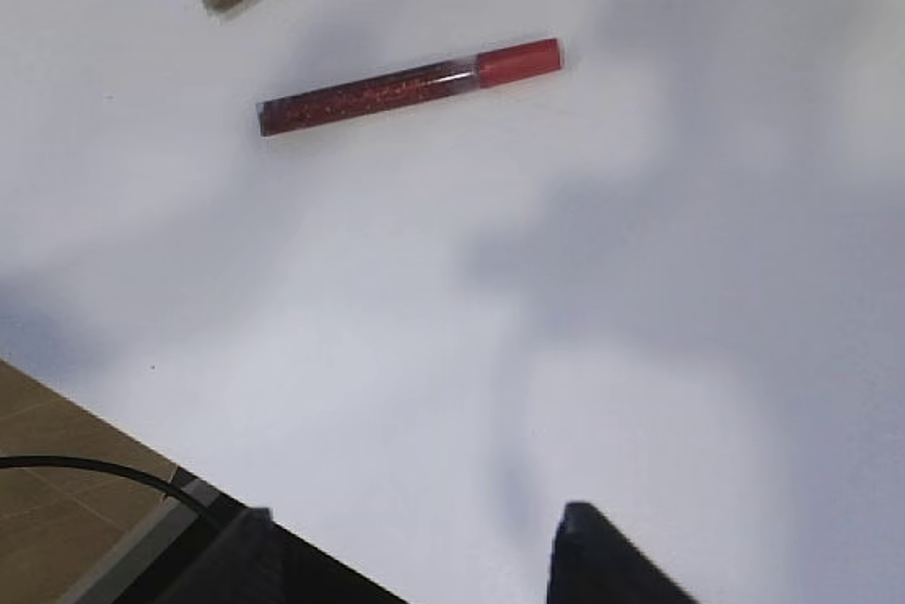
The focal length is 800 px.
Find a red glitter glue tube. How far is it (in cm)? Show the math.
Pixel: (489, 69)
Edge pixels: (260, 120), (558, 53)
Size in pixels = √((558 - 260)² + (120 - 53)²) = 305 px
Real size ≈ 13.0 cm
Depth = focal length × real size / size in pixels = 800 × 13.0 / 305 = 34.1 cm
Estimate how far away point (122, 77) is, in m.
0.38
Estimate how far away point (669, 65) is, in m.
0.32
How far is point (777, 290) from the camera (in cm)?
30.6
